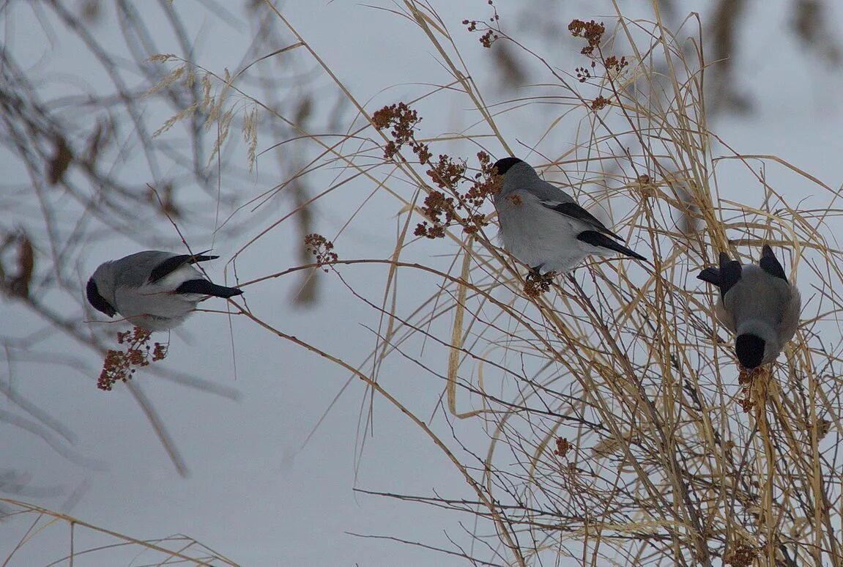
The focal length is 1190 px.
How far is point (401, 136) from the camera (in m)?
0.809
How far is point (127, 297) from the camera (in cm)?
109.1
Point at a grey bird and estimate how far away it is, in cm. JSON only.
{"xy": [152, 288], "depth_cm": 107.5}
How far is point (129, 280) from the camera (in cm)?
109.1
